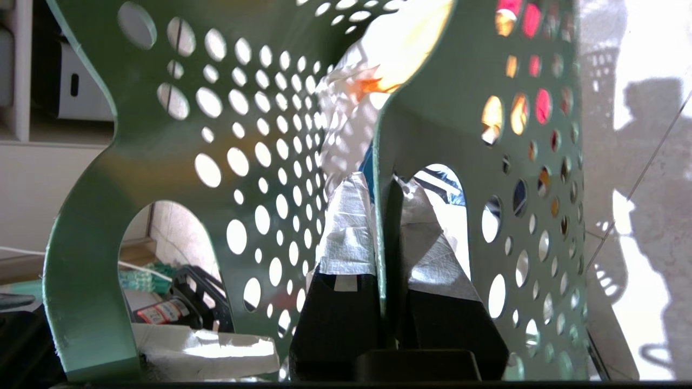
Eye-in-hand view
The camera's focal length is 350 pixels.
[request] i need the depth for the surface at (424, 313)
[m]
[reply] About 0.075 m
